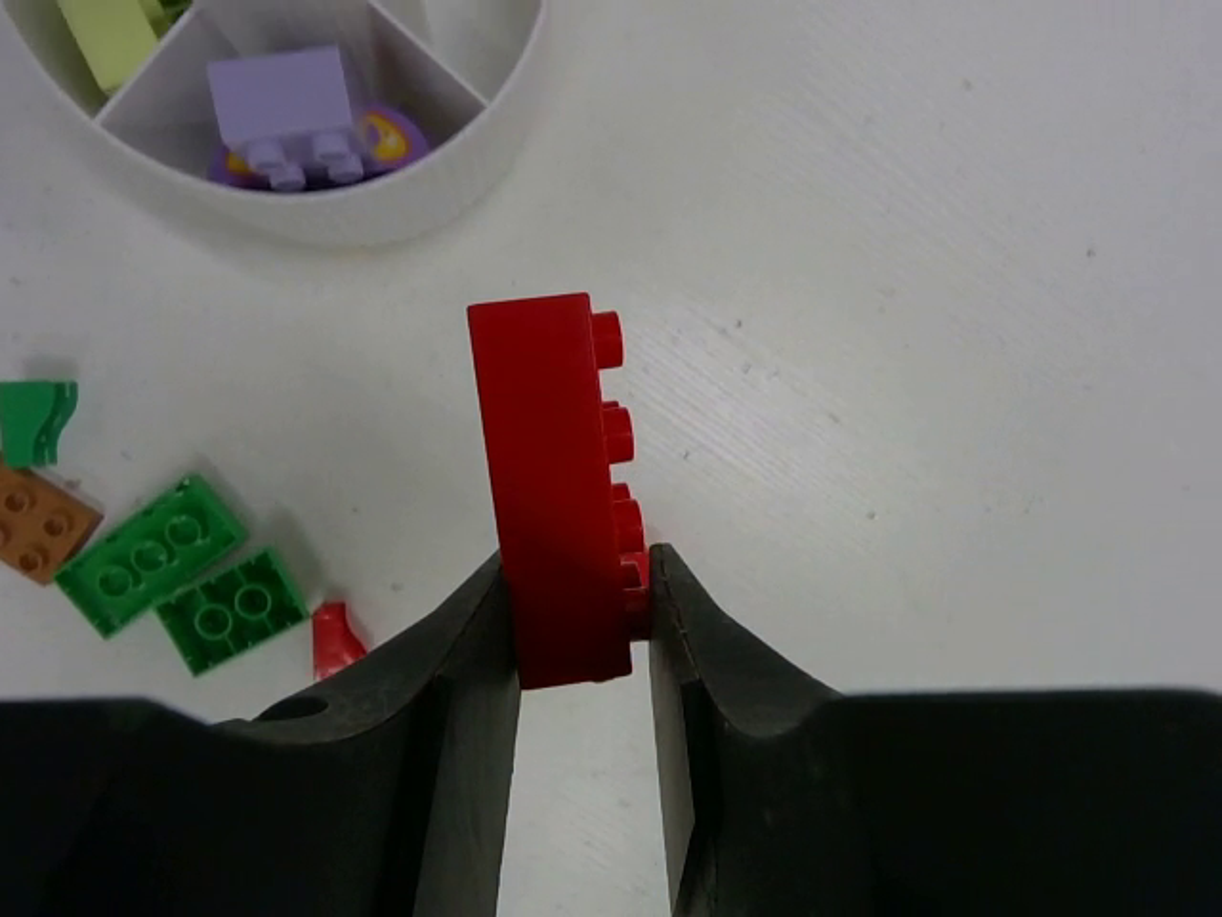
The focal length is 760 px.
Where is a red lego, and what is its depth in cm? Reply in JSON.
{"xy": [569, 526], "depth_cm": 12.1}
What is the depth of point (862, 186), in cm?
31.8
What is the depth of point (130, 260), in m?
0.284
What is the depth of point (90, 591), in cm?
28.2
